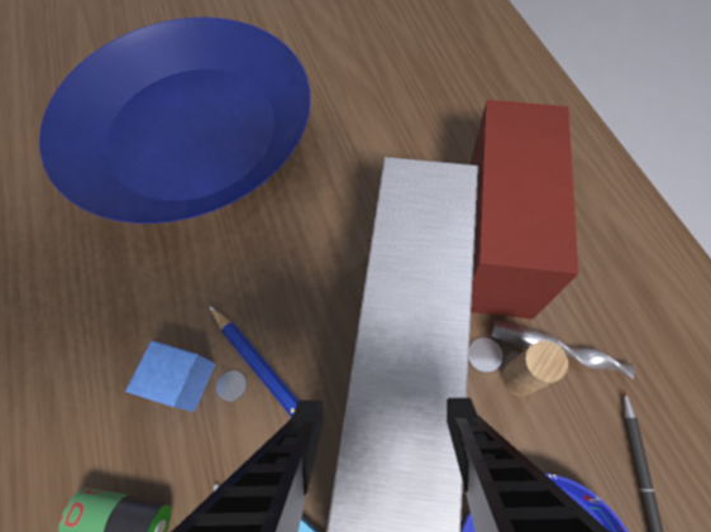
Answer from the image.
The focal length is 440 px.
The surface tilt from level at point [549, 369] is 0°.
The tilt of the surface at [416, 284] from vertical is 90°.
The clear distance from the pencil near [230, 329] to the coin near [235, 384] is 7 millimetres.
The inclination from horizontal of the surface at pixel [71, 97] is 39°.
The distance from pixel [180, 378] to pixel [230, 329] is 47 millimetres.
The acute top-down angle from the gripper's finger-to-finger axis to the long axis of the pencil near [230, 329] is 47°.
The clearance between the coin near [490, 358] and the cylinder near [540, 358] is 4 millimetres.
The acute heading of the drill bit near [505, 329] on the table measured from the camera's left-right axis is 20°.
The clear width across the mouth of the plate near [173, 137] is 215 millimetres.
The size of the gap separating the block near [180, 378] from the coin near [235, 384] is 7 millimetres.
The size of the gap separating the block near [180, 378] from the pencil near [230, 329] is 16 millimetres.
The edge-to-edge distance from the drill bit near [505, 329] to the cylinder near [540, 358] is 8 millimetres.
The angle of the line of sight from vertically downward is 24°.
